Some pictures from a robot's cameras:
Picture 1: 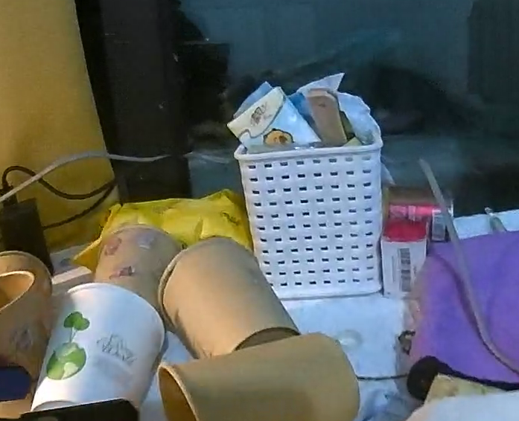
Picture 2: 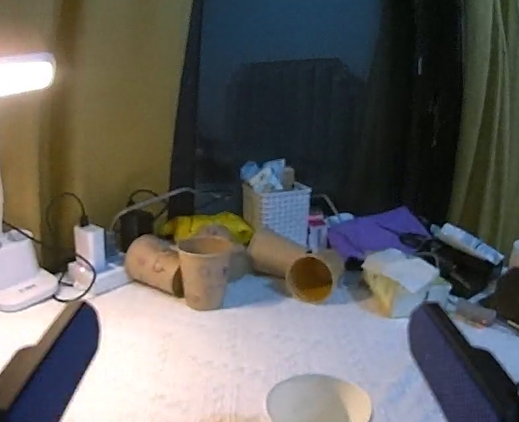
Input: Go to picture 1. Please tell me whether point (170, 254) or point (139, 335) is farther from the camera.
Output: Point (170, 254)
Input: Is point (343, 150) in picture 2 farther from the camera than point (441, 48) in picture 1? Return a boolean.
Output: True
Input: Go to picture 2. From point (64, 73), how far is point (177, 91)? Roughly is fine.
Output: About 19 cm
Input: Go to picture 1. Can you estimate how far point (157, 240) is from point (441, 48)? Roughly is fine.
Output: About 41 cm
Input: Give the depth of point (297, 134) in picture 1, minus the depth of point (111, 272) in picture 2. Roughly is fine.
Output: -22 cm
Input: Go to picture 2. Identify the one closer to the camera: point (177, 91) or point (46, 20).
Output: Point (46, 20)
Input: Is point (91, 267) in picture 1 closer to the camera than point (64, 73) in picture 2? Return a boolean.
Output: True
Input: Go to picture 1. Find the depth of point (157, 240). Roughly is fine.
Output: About 33 cm
